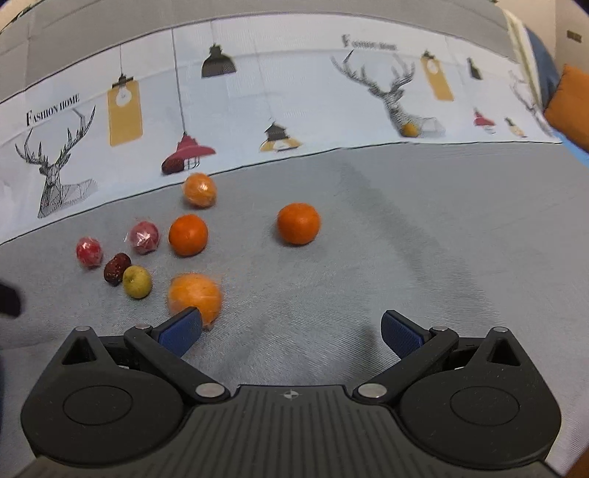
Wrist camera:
### How do the small yellow fruit at (136, 276) and the red fruit at (88, 251) compare, which is closer to the camera?
small yellow fruit

